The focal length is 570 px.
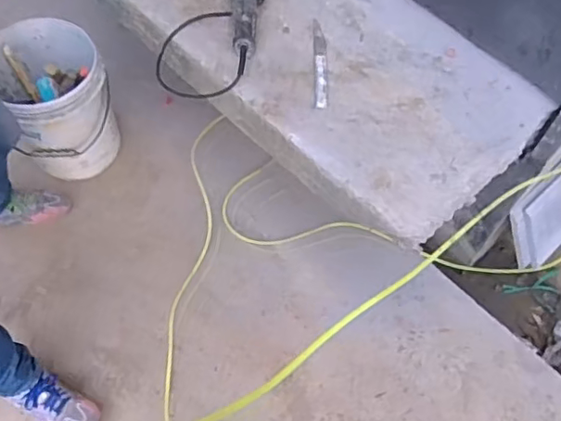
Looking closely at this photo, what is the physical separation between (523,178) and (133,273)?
102.1cm

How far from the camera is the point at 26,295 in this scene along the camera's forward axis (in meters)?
1.524

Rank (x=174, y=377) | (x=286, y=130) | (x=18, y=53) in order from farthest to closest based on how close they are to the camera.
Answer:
(x=18, y=53)
(x=174, y=377)
(x=286, y=130)

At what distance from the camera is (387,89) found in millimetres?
1193

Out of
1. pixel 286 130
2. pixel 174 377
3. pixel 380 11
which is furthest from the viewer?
pixel 174 377

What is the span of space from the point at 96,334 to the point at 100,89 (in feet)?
2.102

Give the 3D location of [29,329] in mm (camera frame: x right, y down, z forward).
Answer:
(-660, 315, 1500)

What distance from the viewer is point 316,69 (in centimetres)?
121.2

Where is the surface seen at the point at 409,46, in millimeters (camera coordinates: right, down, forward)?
(277, -348, 1238)

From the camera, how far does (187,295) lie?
5.026ft

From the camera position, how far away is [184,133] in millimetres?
1917

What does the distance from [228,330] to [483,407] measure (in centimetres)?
68.6

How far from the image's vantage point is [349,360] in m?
1.467

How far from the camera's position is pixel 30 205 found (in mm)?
1596

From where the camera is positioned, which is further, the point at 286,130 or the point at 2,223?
the point at 2,223

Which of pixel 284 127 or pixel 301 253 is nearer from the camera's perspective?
pixel 284 127

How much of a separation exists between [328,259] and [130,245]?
0.559 m

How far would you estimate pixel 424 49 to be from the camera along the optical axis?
123.0cm

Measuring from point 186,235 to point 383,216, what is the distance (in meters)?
0.717

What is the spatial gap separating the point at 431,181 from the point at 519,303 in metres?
0.890

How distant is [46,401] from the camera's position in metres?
1.307

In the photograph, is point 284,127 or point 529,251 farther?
point 529,251

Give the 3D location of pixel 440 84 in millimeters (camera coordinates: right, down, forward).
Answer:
(332, -258, 1189)
